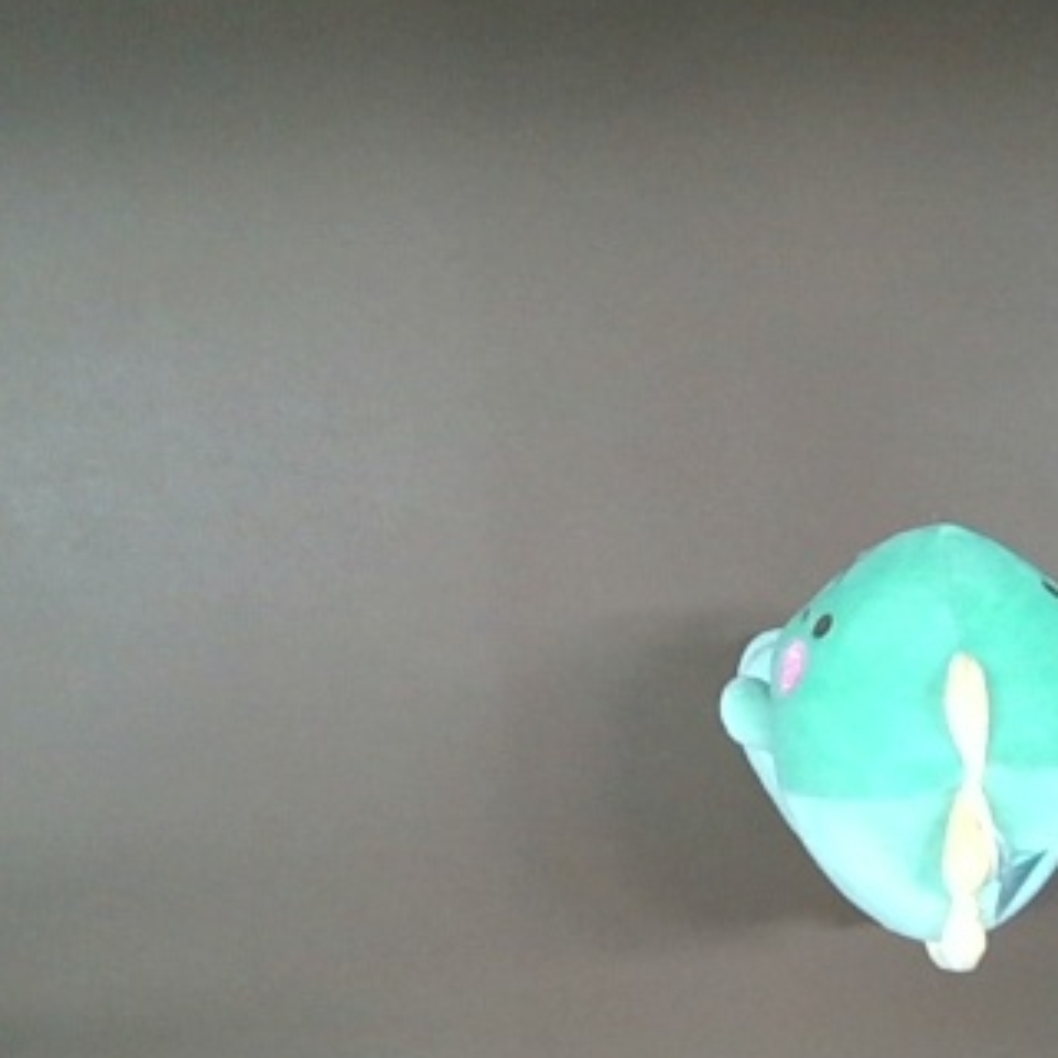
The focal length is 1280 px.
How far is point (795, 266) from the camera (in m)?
0.522
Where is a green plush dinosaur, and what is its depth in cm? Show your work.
Pixel: (920, 722)
Opposite edges: (817, 857), (1055, 583)
Span in the image = √((1055 - 817)² + (857 - 583)²) = 363 px
Real span ≈ 11.0 cm
Distance = focal length × real span / span in the image = 1280 × 11.0 / 363 = 38.8 cm
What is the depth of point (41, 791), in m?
0.553
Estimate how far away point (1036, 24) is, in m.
0.510
